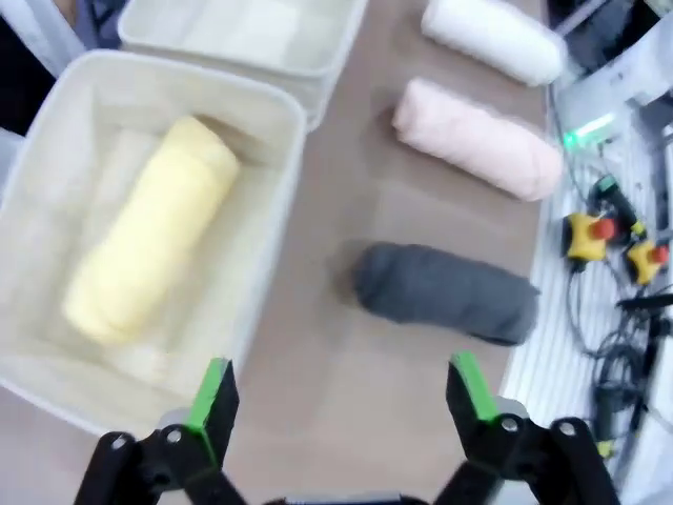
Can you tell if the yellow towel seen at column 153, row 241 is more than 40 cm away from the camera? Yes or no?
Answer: no
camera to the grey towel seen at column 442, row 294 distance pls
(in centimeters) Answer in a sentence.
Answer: From where the picture was taken, the grey towel seen at column 442, row 294 is about 35 cm away.
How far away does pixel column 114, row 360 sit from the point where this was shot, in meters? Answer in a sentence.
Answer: Pixel column 114, row 360 has a depth from the camera of 0.34 m.
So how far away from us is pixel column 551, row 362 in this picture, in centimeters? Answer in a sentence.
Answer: The range from the camera to pixel column 551, row 362 is 61 cm.
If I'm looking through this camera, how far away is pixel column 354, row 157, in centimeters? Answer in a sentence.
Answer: In this image, the depth of pixel column 354, row 157 is roughly 42 cm.
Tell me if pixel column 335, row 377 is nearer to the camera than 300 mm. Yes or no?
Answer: no
